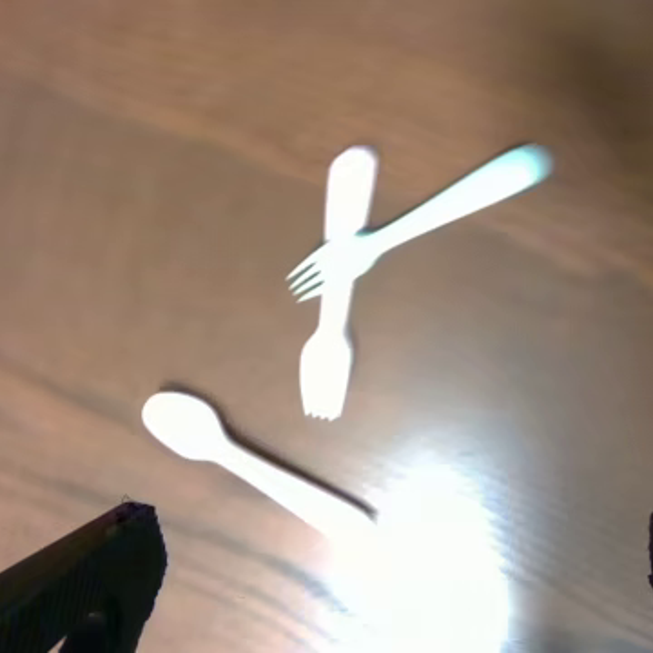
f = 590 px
- Moving the white handle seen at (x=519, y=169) the least distance sideways to touch a side border, which border, left or right, would it touch?
[1] right [2] left
- 1
- If this photo were rotated 180 degrees, would the white handle end up right of centre?
[1] no [2] yes
- 1
